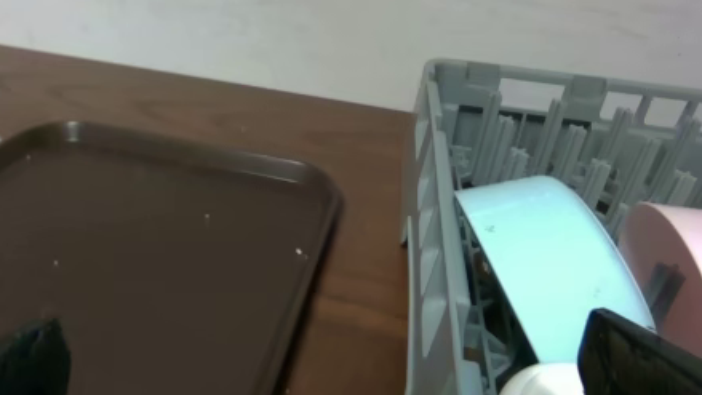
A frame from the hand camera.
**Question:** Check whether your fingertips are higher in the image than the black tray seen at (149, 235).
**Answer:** no

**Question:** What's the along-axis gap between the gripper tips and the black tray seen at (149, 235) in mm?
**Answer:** 247 mm

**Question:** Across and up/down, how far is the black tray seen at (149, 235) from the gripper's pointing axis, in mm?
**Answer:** left 120 mm, down 128 mm

